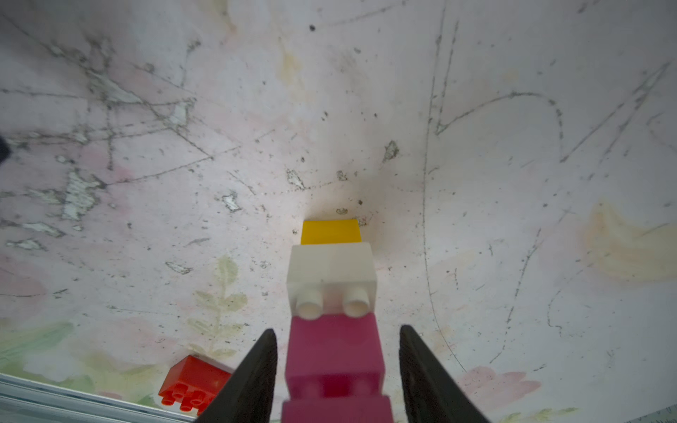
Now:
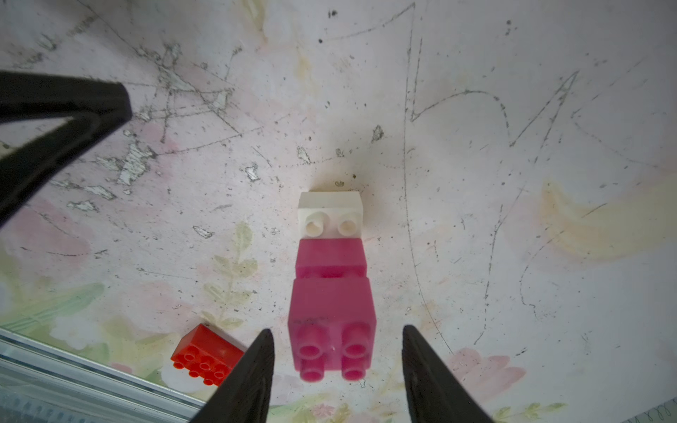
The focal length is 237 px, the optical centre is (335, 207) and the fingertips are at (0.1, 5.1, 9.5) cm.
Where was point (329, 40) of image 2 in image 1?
[325, 27]
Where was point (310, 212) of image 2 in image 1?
[304, 287]
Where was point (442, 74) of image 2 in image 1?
[482, 71]
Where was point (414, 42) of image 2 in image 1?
[446, 27]
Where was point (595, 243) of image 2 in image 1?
[643, 265]
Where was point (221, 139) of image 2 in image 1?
[186, 163]
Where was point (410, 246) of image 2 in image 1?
[426, 275]
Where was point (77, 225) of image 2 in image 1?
[24, 265]
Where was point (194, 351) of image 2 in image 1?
[183, 388]
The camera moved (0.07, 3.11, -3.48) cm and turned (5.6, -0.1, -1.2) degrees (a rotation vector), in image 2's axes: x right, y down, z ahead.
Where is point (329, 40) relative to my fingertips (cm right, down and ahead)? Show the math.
Match in image 1: (325, 27)
Lens distortion: small, but non-square pixels can throw off triangulation
Depth: about 13.4 cm
Right of the camera: about -0.3 cm
Down from the camera: about -8.8 cm
Offset = (right, down, depth) - fingertips = (-0.3, -8.8, 13.4) - (0.1, 5.1, 9.5) = (-0.4, -13.9, 3.9) cm
Would closing now pinch that exact spot? no
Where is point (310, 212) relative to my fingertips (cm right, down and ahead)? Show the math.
Match in image 1: (304, 287)
Lens distortion: small
With the camera's turn undone = (304, 287) rotated by (-5.6, 0.1, 1.2) degrees = (301, 313)
Disparity in y = 313 - 212 = 101 px
Pixels from centre = 313 - 207 = 106 px
Depth = (focal length * move down - pixels from centre * move ahead) / disparity = (237 * 3.11 - 106 * (-3.48)) / 101 = (737.07 - (-368.88)) / 101 = 1105.95 / 101 = 11.0 cm
Right of the camera = (x - centre x) * depth / focal length = (310 - 335) * 11.0 / 237 = -1.2 cm
Down from the camera = (y - centre y) * depth / focal length = (212 - 207) * 11.0 / 237 = 0.2 cm
Offset = (right, down, depth) - fingertips = (-1.2, 0.2, 11.0) - (0.1, 5.1, 9.5) = (-1.3, -4.9, 1.5) cm
Would closing now pinch that exact spot? no
